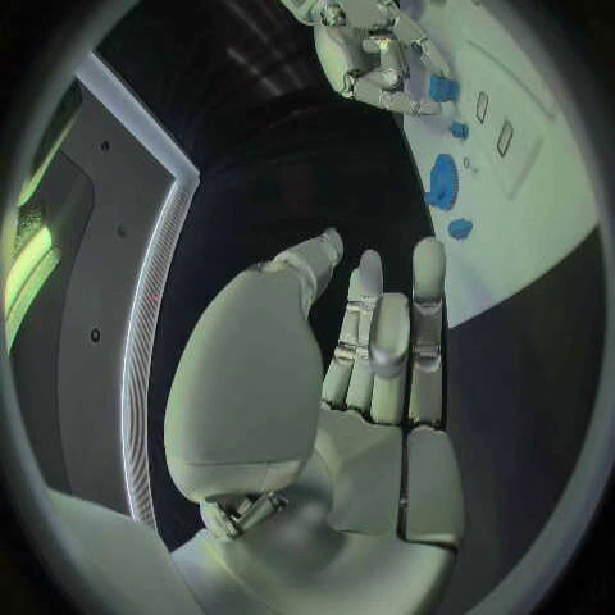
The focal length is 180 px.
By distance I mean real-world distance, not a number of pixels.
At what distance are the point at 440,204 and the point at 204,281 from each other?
90.5 centimetres

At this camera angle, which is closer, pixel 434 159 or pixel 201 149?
pixel 434 159

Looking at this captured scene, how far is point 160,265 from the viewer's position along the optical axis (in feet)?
2.847

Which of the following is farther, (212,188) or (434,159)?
(212,188)

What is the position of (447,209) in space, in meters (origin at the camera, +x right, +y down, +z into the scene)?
(0.169, -0.099, 0.162)

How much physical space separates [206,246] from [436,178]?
97.2 centimetres

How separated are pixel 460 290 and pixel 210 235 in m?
1.021

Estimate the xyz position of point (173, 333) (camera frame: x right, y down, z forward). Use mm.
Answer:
(-737, 99, 784)

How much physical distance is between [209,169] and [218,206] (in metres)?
0.486

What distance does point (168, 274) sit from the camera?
92.2 cm

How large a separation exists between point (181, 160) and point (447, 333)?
5.213 feet

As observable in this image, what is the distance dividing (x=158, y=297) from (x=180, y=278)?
0.671 feet

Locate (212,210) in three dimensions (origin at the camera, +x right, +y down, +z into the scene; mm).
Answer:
(-576, -472, 880)

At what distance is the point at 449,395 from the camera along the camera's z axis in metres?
0.182

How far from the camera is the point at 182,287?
82.8cm

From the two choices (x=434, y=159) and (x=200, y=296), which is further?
(x=200, y=296)

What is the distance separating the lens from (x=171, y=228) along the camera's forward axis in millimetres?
916

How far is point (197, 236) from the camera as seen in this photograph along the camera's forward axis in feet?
2.872

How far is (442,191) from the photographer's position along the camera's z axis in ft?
0.508

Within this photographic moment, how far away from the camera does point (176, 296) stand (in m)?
0.837

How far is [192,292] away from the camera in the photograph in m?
0.783
